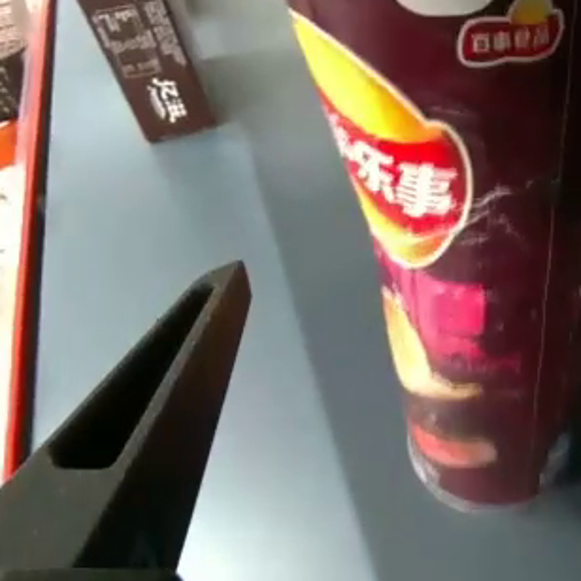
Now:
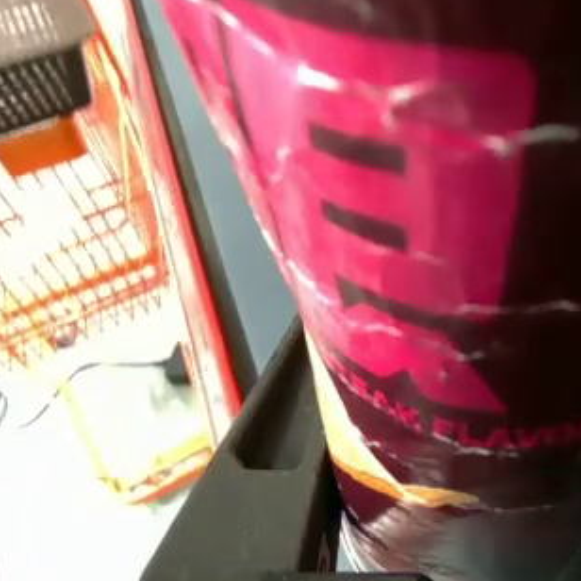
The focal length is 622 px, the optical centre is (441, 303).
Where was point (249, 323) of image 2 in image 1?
[51, 386]
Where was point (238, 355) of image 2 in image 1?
[31, 419]
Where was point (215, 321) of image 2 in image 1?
[20, 383]
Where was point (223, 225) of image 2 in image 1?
[63, 278]
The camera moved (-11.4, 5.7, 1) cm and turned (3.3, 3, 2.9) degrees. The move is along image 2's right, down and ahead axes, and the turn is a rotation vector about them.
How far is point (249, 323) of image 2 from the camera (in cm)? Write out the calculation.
Match in image 1: (51, 386)
Lens distortion: small
With the camera's turn undone = (51, 386) rotated by (-3.3, -3, -2.9) degrees = (5, 448)
Parallax in x = 5 - 249 = -244 px
Pixels from centre = 5 - 441 = -436 px
Depth = (focal length * move right - pixels from centre * move ahead) / parallax = (622 * (-11.4) - (-436) * 1) / (-244) = (-7090.8 - (-436)) / (-244) = -6654.8 / (-244) = 27.3 cm
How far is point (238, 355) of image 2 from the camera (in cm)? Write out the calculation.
Match in image 1: (31, 419)
Lens distortion: small
With the camera's turn undone = (31, 419) rotated by (-3.3, -3, -2.9) degrees = (-16, 484)
Parallax in x = -16 - 238 = -254 px
Pixels from centre = -16 - 441 = -457 px
Depth = (focal length * move right - pixels from centre * move ahead) / parallax = (622 * (-11.4) - (-457) * 1) / (-254) = (-7090.8 - (-457)) / (-254) = -6633.8 / (-254) = 26.1 cm
